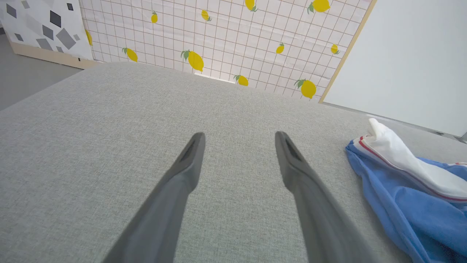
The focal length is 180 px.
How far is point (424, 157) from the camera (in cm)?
30.7
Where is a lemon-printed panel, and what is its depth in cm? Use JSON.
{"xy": [236, 36], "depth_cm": 79.6}
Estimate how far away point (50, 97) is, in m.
0.268
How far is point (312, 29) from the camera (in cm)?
74.4
